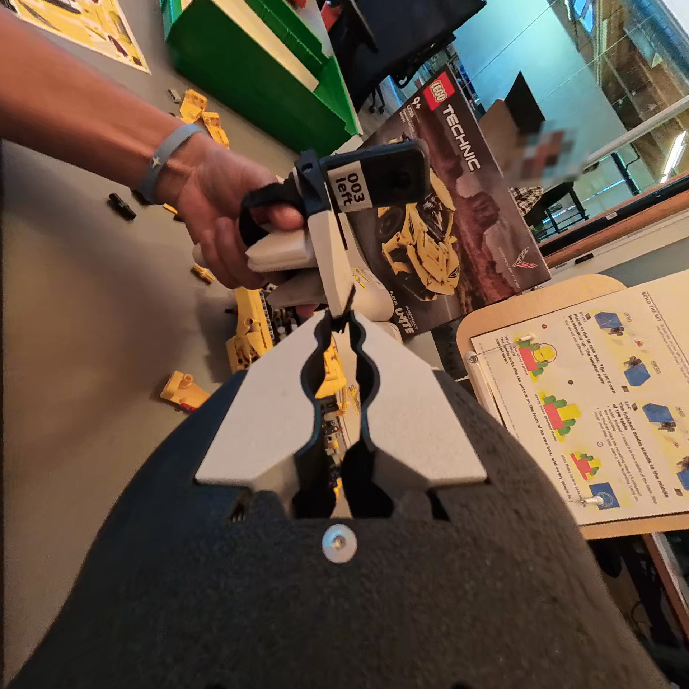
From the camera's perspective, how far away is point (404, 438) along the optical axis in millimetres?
73

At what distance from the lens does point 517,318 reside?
1.471 feet

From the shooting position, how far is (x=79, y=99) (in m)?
0.195

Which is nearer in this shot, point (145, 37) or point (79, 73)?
point (79, 73)

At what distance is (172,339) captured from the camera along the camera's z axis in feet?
0.894

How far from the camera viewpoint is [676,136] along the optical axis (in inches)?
113.50

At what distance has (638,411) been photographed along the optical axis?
0.382m

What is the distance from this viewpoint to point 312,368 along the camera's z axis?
9.9 centimetres

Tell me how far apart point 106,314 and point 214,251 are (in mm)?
114

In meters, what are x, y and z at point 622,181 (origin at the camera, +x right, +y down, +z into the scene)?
(3.061, -1.792, 3.184)

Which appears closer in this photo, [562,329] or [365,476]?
[365,476]

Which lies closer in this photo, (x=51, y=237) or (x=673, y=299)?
(x=51, y=237)

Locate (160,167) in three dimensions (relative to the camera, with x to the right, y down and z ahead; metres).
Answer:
(-0.138, -0.133, 0.217)

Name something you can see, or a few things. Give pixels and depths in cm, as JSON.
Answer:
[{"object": "booklet", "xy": [85, 29], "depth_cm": 31.9}, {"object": "green bin", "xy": [253, 74], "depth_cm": 41.2}, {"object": "instruction sheet", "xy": [596, 402], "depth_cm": 39.9}]

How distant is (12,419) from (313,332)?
0.219 m

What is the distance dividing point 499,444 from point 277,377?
65 millimetres

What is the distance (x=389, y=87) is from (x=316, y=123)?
4.388 metres

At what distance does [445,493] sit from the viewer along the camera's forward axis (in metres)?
0.061
